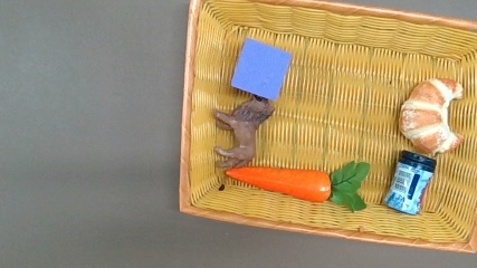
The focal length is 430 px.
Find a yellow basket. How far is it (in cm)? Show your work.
Location: (192, 108)
Edges: (324, 235), (354, 5)
Size in pixels = sqrt((354 - 324)^2 + (235 - 5)^2) = 232 px
Actual size ≈ 28.6 cm
Distance = focal length * actual size / size in pixels = 430 * 28.6 / 232 = 53.0 cm
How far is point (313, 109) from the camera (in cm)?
59.5
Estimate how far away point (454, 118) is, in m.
0.584
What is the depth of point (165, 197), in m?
0.607
